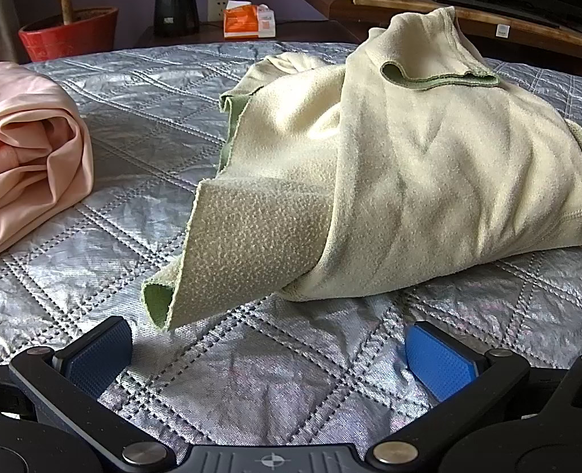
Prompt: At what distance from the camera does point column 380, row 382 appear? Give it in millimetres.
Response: 127 millimetres

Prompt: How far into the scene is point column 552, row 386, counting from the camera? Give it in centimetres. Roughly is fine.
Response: 8 centimetres

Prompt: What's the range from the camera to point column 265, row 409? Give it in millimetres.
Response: 120 millimetres

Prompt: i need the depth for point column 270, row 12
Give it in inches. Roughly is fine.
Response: 34 inches

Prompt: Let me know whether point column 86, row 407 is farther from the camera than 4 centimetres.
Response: Yes

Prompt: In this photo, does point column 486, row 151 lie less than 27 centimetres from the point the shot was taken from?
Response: Yes

